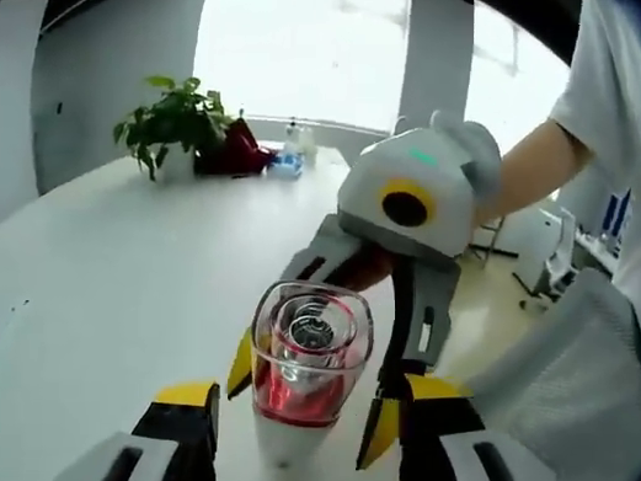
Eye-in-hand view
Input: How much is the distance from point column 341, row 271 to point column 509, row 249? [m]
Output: around 3.287 m
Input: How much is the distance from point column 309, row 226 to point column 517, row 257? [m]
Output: around 3.269 m
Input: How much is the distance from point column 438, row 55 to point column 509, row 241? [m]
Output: around 2.150 m
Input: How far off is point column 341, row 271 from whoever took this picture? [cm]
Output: around 16.1 cm
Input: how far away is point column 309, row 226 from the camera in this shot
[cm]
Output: around 53.0 cm
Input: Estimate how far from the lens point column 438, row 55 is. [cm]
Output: around 176.2 cm
